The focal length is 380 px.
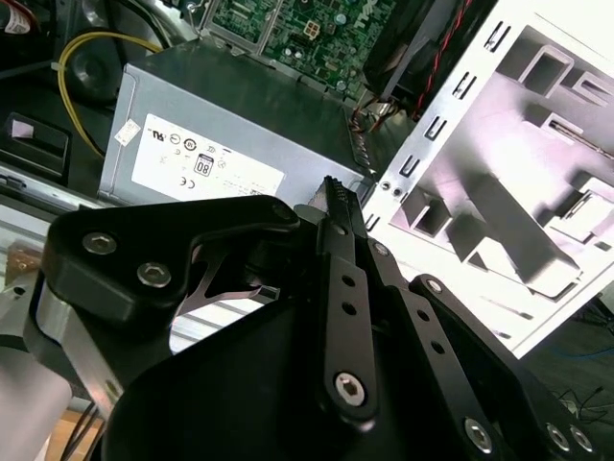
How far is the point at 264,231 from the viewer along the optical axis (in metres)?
0.107

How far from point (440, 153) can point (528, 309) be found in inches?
10.01

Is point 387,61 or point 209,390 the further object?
point 387,61

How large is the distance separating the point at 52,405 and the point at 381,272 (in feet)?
1.428

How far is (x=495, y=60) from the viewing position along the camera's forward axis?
0.532 ft

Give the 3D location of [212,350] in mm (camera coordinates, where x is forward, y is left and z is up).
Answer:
(71, 17, -23)

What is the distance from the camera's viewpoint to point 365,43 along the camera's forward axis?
302 mm

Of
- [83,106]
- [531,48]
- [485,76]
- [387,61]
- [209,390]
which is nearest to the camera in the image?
[209,390]

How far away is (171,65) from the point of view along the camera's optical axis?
21.0 cm

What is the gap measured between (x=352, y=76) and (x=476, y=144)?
138 millimetres

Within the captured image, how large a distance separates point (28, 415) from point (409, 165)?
0.438 m

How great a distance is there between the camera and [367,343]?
0.249 feet

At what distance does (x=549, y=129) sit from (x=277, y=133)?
9.98 inches

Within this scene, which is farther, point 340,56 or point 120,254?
point 340,56

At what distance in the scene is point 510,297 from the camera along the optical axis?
18.19 inches

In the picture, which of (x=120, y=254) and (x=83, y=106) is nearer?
(x=120, y=254)

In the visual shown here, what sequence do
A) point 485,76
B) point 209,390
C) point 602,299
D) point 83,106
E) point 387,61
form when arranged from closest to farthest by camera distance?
1. point 209,390
2. point 485,76
3. point 387,61
4. point 83,106
5. point 602,299

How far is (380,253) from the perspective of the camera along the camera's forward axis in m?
0.126

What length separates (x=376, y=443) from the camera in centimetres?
6.5

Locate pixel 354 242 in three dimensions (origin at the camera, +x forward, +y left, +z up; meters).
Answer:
(0.123, -0.016, -0.005)

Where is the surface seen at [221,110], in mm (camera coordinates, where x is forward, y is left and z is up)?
(194, 43, 59)

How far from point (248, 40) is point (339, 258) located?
258 mm

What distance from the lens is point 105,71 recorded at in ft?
1.078
